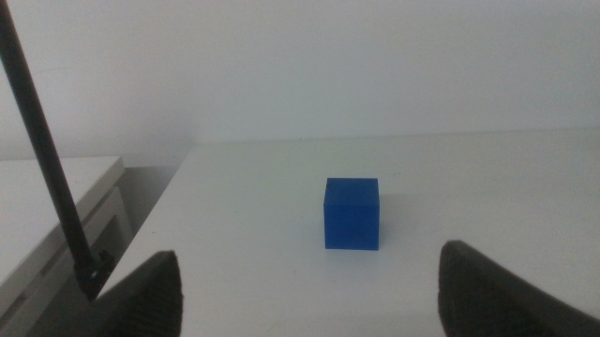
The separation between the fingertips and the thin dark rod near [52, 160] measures 0.39 m.
